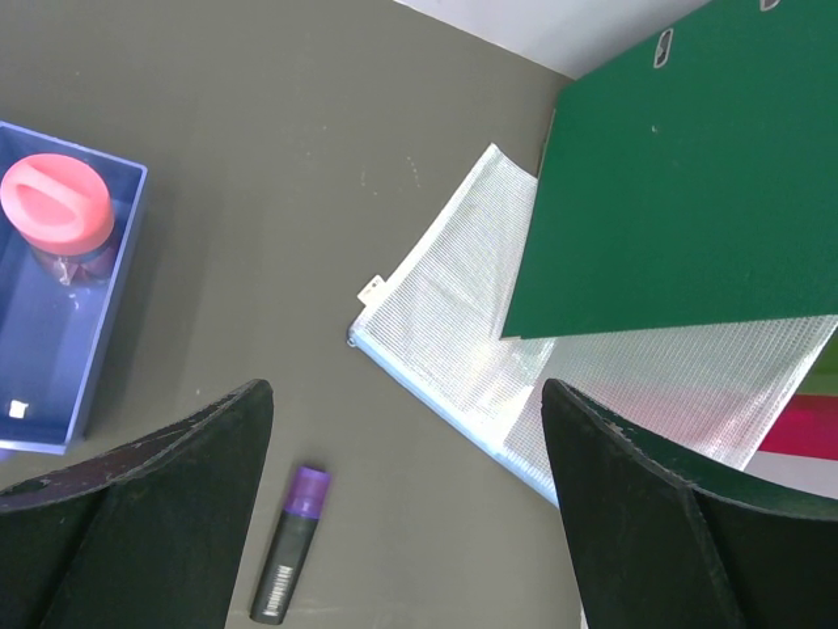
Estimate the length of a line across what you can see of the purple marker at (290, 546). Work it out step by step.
Physical span ≈ 2.5 cm
Opposite edges: (273, 541), (307, 552)
Apparent span = sqrt((307 - 273)^2 + (552 - 541)^2) = 36 px
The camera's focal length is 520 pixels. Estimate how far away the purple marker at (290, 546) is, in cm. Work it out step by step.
Distance = focal length * physical span / apparent span = 520 * 2.5 / 36 = 36.1 cm
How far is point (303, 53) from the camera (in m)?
0.428
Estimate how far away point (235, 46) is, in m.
0.406
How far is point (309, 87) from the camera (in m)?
0.426
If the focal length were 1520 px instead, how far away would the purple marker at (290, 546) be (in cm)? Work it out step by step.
Distance = focal length * physical span / apparent span = 1520 * 2.5 / 36 = 105.6 cm
